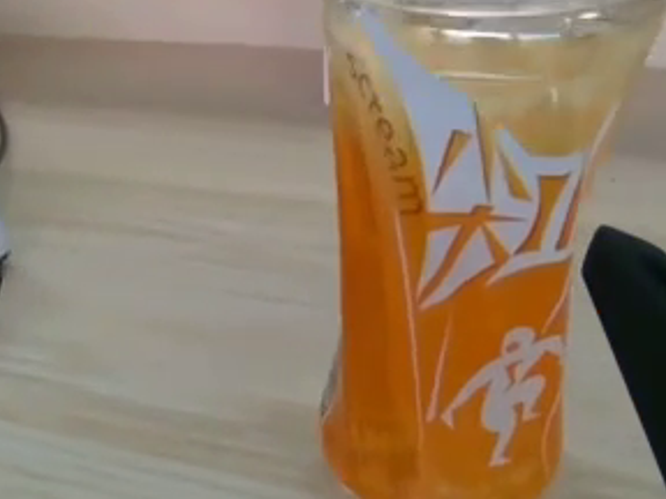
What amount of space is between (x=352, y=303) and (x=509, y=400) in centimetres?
4.7

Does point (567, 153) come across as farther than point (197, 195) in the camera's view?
No

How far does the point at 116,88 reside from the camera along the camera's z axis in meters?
0.539

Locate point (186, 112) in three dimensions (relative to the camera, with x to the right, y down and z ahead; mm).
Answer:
(-99, -91, 502)

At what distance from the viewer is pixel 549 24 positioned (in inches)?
5.31

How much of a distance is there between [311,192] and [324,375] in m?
0.138

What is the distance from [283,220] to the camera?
384 mm

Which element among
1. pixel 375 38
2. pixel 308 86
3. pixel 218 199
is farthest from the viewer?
pixel 308 86

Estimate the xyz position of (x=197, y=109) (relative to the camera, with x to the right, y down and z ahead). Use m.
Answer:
(-0.091, -0.093, 0.504)

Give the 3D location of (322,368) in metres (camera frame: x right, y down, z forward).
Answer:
(-0.005, 0.047, 0.296)

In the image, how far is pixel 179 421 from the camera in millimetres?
273

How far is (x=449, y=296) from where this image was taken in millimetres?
174

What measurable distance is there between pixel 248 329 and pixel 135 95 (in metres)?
0.277

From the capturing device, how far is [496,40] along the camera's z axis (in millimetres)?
136

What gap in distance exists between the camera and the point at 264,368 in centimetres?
29.6

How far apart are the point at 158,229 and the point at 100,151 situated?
10.8cm

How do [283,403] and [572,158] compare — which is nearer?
[572,158]

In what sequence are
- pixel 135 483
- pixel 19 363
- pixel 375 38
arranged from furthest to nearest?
pixel 19 363 > pixel 135 483 > pixel 375 38

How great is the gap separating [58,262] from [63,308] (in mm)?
38

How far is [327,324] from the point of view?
31.7 centimetres

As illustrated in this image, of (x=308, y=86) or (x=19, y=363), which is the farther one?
(x=308, y=86)

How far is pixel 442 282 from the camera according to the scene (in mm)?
171

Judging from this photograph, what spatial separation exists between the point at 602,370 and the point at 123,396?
0.593 ft
